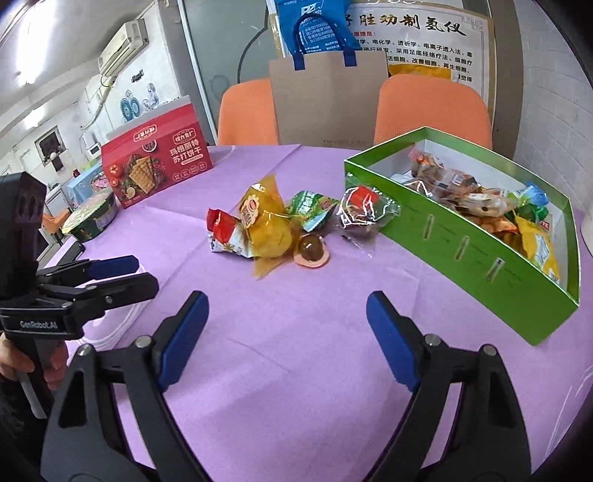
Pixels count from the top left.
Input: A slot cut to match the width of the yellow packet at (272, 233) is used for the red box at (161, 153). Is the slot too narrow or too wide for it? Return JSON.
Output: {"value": "too narrow"}
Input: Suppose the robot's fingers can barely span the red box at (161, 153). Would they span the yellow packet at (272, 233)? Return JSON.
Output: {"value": "yes"}
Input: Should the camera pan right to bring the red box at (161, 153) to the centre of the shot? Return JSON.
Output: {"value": "no"}
